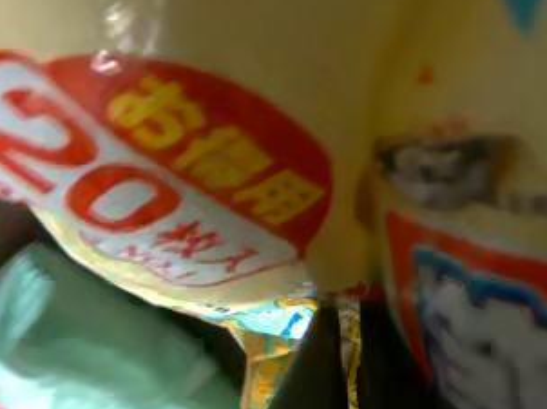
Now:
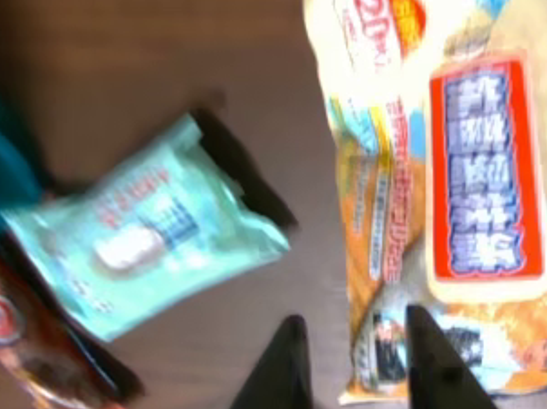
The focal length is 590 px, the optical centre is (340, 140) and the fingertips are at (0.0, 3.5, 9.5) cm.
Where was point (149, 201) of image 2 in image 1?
out of view
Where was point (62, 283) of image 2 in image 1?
out of view
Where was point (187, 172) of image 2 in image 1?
[41, 385]
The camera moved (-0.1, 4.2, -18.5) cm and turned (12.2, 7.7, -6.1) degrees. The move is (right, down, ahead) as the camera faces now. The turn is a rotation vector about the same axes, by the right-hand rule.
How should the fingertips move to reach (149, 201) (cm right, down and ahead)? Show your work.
In image 1: out of view, so can't triangulate
Depth by eye: about 27.2 cm
Right of the camera = (x - centre x) * depth / focal length = (149 - 340) * 27.2 / 590 = -8.8 cm
Down from the camera = (y - centre y) * depth / focal length = (201 - 140) * 27.2 / 590 = 2.8 cm
From the fingertips = (right, down, depth) - fingertips = (-8.8, 2.8, 27.2) - (0.0, 3.5, 9.5) = (-8.8, -0.7, 17.7) cm
Between the fingers? no
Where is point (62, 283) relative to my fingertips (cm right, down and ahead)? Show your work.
In image 1: out of view, so can't triangulate
Depth by eye: about 30.2 cm
Right of the camera: about -14.4 cm
Down from the camera: about 7.4 cm
From the fingertips = (right, down, depth) - fingertips = (-14.4, 7.4, 30.2) - (0.0, 3.5, 9.5) = (-14.4, 3.9, 20.7) cm
Between the fingers? no
